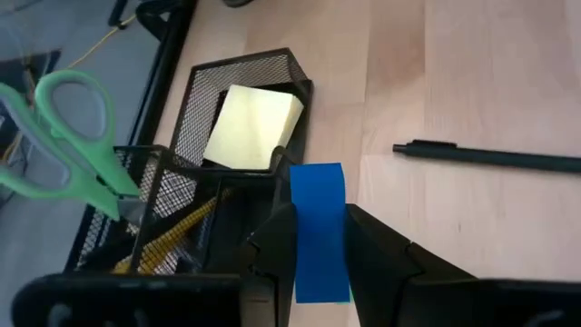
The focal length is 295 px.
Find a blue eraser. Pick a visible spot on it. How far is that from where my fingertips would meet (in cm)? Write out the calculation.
Where the fingertips would meet: pixel (320, 218), depth: about 11.0 cm
Blue eraser: pixel (317, 196), depth: about 11.2 cm
Forward = object depth - fingertip depth = 11.2 - 11.0 = 0.2 cm
Right of the fingertips: about -0.1 cm
Down from the fingertips: about -0.8 cm
Total distance = sqrt(forward^2 + right^2 + down^2) = sqrt(0.2^2 + (-0.1)^2 + (-0.8)^2) = 0.8 cm
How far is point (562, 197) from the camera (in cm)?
17.8
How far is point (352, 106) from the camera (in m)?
0.258
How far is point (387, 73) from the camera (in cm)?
25.5
